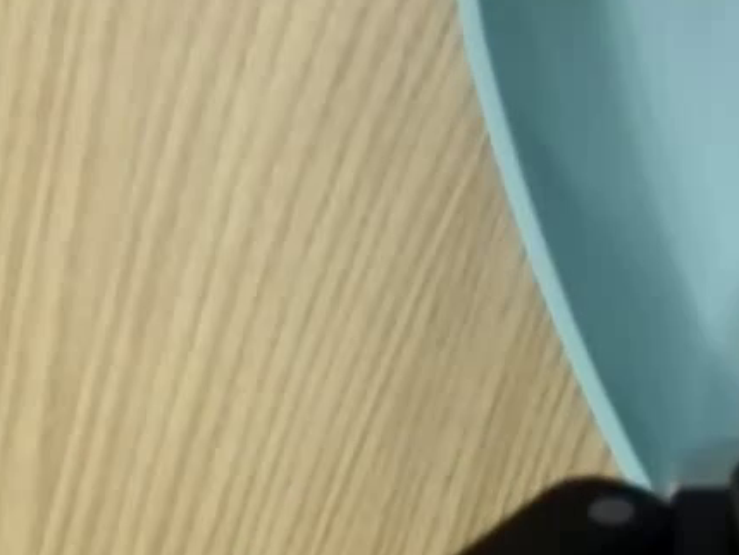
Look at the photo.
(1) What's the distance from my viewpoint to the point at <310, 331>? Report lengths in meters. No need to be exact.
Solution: I'd say 0.26m.
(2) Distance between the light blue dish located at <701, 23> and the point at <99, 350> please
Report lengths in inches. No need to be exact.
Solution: Just about 6in.
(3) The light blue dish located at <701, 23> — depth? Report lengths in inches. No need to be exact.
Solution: Around 8in.
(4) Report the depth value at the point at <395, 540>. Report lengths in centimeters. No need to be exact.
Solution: The camera is 27cm from the point at <395, 540>.
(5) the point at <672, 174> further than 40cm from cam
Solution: No.
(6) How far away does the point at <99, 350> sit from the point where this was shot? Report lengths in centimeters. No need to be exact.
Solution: Roughly 28cm.
